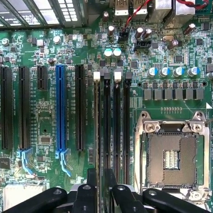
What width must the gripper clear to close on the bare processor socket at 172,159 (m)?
Approximately 0.048 metres
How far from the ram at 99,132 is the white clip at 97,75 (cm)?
Approximately 6.0 centimetres
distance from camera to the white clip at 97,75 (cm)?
Approximately 17.2 centimetres
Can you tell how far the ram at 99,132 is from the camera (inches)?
Approximately 7.4 inches
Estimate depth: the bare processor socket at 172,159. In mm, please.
Approximately 184 millimetres
